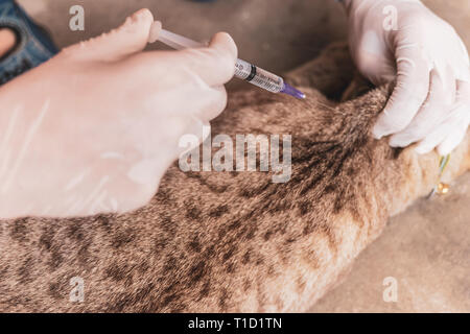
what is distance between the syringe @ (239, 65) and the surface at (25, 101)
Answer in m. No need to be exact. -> Roughly 0.14 meters.
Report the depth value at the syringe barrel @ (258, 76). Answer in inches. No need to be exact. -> Around 15 inches.
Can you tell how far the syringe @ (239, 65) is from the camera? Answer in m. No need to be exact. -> I'd estimate 0.37 meters.
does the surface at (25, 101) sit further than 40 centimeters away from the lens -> No.
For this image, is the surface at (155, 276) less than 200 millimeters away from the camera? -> No.
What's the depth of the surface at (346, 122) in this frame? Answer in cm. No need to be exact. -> Somewhere near 39 centimeters.
